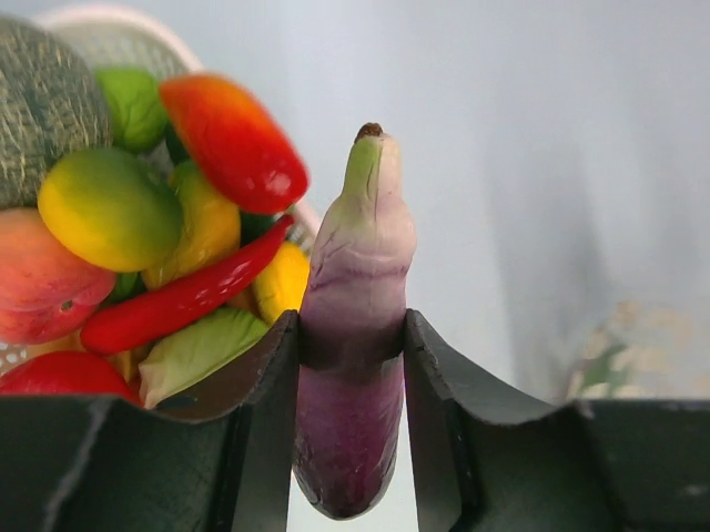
I'd like to know which is nearer the camera: the purple eggplant seen at x=361, y=239 or the spot at x=263, y=474.
Answer: the spot at x=263, y=474
I'd like to know which is nearer the camera: the spot at x=220, y=192 or the spot at x=527, y=327.
Answer: the spot at x=220, y=192
I'd like to know which is nearer the camera: the spot at x=305, y=162 or the spot at x=375, y=207.
Answer: the spot at x=375, y=207
I'd like to know which is nearer the camera: the spot at x=298, y=208 or the spot at x=335, y=69.
Answer: the spot at x=298, y=208
Find the real distance, not the image one, between the spot at x=527, y=327 and the purple eggplant seen at x=361, y=239. (Unit: cm) A rough figure will do.
Answer: 34 centimetres
